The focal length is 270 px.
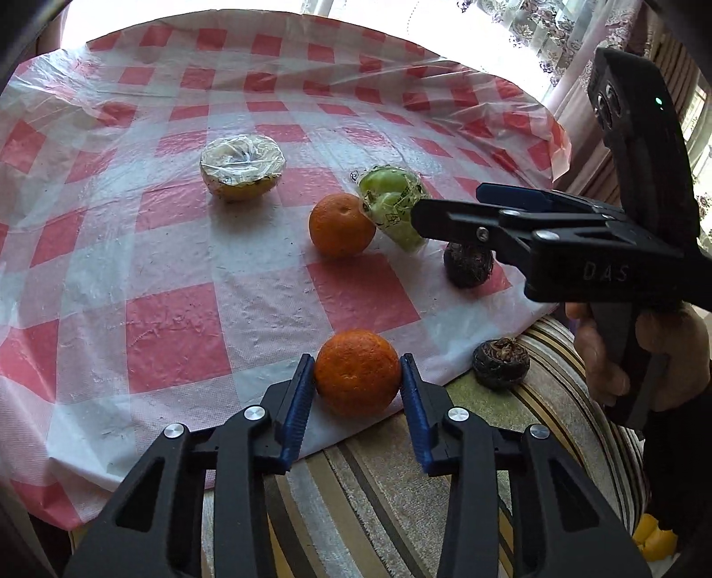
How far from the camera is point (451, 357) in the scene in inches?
6.20

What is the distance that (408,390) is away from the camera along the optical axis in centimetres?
9.9

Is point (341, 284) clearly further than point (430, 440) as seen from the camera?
Yes

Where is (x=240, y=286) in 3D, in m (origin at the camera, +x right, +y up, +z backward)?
(-0.066, 0.005, -0.145)

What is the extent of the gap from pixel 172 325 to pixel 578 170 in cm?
140.0

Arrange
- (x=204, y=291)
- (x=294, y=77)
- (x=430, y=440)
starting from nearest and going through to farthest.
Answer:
1. (x=430, y=440)
2. (x=204, y=291)
3. (x=294, y=77)

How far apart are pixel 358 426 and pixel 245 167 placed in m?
0.171

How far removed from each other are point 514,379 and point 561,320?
8.88 inches

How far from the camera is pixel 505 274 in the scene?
226 millimetres

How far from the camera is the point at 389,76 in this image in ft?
1.480

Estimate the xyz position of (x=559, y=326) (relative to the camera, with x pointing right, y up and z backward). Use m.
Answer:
(0.209, -0.032, -0.228)

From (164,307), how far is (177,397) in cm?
5.1

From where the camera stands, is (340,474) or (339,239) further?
(339,239)

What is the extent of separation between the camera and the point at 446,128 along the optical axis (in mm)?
490

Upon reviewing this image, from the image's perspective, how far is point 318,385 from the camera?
11.1 cm

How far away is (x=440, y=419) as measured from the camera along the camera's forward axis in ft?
0.250

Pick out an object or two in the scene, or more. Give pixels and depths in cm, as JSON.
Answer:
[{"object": "red-and-white checked cloth", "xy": [169, 338], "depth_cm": 11.5}, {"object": "striped cover", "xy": [365, 503], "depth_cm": 8.8}]

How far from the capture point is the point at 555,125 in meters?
0.358
